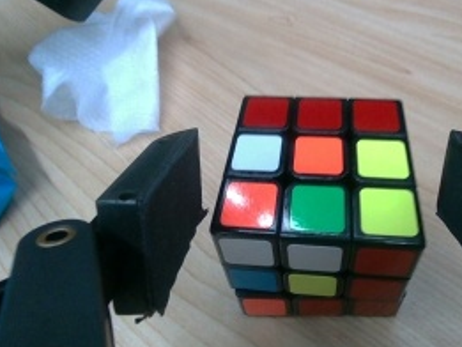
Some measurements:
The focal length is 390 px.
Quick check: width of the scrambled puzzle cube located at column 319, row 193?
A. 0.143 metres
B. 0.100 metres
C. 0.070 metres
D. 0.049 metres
D
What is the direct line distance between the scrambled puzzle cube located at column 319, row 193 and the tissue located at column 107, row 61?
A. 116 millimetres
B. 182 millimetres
B
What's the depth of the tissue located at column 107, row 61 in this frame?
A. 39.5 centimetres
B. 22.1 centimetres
B
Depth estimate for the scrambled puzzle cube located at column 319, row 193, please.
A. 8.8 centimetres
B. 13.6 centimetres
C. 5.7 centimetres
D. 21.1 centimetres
A
